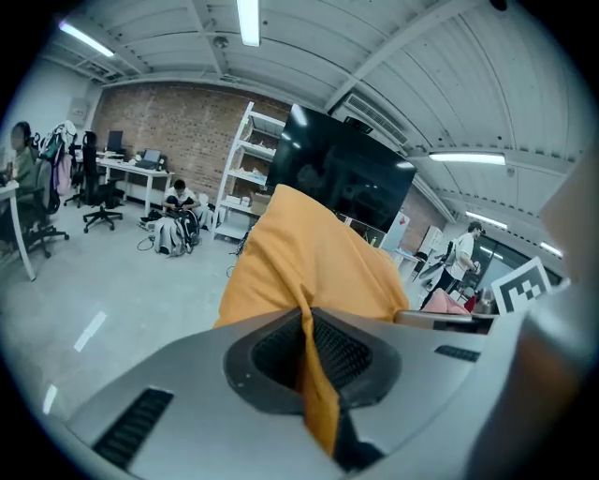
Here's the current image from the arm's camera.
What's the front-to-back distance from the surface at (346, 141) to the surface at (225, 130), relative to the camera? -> 0.89 metres
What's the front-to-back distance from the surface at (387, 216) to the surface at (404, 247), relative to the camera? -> 2.46 metres
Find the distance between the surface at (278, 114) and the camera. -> 1.96 metres
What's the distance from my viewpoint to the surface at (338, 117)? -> 2.00 metres
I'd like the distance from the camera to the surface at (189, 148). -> 1.77 metres
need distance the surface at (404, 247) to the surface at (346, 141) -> 3.95 metres
